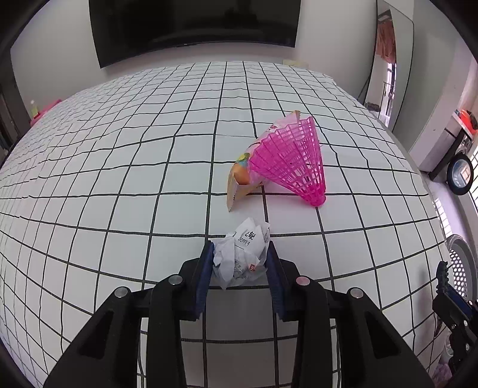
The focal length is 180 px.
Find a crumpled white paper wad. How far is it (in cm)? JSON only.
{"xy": [243, 254], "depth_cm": 10.7}
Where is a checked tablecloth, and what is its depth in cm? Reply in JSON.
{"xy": [119, 179], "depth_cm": 16.5}
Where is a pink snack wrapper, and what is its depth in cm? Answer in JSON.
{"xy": [243, 173], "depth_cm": 12.0}
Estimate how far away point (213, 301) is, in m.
0.109
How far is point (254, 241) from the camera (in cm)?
11.0
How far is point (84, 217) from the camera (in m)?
0.138
